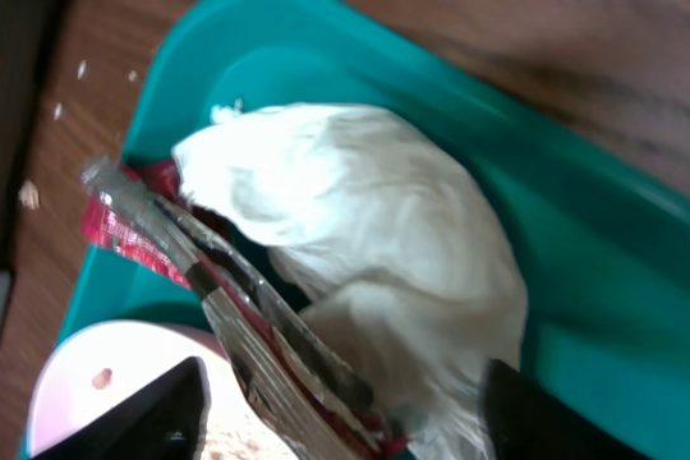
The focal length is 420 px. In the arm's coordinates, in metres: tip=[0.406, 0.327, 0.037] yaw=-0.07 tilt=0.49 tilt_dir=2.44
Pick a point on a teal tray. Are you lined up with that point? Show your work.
Teal tray: at (636, 266)
Spot straight below the gripper: (341, 380)
Gap right in the picture ~ 0.062 m
Gap up in the picture ~ 0.024 m
Picture right, in the arm's axes = (cos(yaw), sin(yaw)) = (cos(-0.07), sin(-0.07)) = (0.998, -0.070)
Picture up, in the arm's axes = (-sin(yaw), cos(yaw)) = (0.070, 0.998)
Move = gap right * picture right + gap up * picture up = 0.062 * (0.998, -0.070) + 0.024 * (0.070, 0.998) = (0.064, 0.020) m
Goal = tip + move = (0.406, 0.327) + (0.064, 0.020) = (0.470, 0.347) m
Distance to move = sqrt(0.064**2 + 0.020**2) = 0.067 m
Lined up (within 0.02 m)? 0.067 >= 0.02, so no
